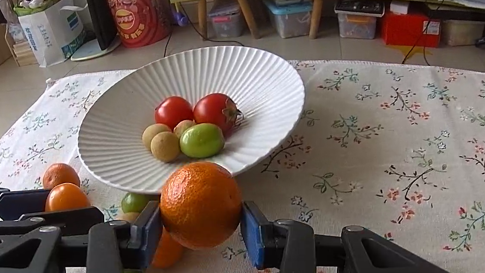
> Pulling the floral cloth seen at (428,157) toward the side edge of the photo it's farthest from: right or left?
Left
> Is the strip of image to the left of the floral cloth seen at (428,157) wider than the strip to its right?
Yes
